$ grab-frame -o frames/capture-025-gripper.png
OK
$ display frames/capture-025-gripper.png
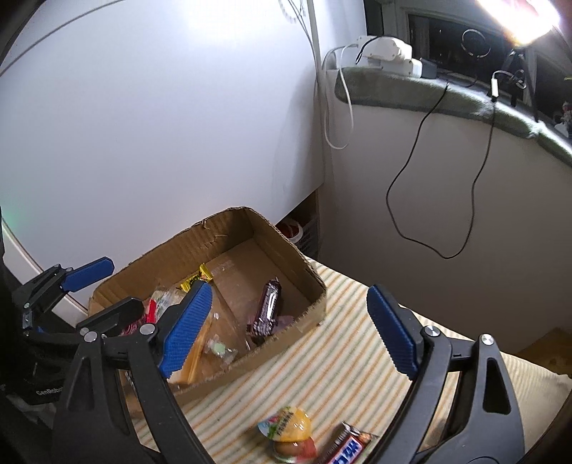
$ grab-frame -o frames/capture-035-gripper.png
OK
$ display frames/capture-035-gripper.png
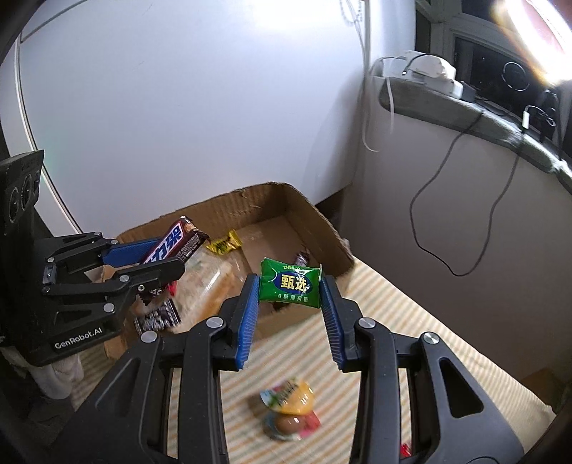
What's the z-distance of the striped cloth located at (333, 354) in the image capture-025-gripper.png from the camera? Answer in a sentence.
Its depth is about 18.8 centimeters.
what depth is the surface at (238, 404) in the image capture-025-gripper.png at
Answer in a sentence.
It's about 15.8 centimeters away.
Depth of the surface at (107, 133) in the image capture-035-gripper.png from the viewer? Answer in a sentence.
The surface at (107, 133) in the image capture-035-gripper.png sits about 18.5 centimeters away.
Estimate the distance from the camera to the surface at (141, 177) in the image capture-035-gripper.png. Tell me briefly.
Estimated at 25.2 centimeters.
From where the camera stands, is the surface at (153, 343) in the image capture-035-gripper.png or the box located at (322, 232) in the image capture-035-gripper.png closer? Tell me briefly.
the surface at (153, 343) in the image capture-035-gripper.png
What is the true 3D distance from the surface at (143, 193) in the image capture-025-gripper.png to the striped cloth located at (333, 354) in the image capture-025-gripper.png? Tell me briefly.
Estimated: 30.5 centimeters.
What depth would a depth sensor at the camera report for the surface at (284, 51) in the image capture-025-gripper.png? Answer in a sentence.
It's 32.1 centimeters away.
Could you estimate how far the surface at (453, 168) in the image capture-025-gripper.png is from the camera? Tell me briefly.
Depth: 32.3 centimeters.
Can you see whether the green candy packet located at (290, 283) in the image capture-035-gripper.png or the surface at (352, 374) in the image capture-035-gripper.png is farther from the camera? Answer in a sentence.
The surface at (352, 374) in the image capture-035-gripper.png is deeper.
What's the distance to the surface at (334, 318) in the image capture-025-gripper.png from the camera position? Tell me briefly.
21.5 centimeters, roughly.
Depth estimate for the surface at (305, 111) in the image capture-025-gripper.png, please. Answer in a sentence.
It's roughly 43.3 centimeters from the lens.
